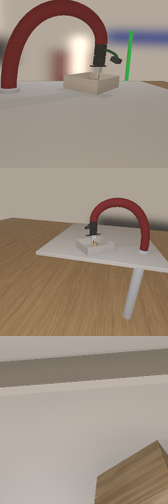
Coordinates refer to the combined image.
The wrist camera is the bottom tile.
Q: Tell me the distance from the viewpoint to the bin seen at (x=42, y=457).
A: About 167 mm.
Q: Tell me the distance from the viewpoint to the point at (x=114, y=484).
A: About 145 mm.
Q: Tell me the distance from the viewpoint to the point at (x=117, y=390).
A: About 145 mm.
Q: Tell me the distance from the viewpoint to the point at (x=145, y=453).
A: About 149 mm.
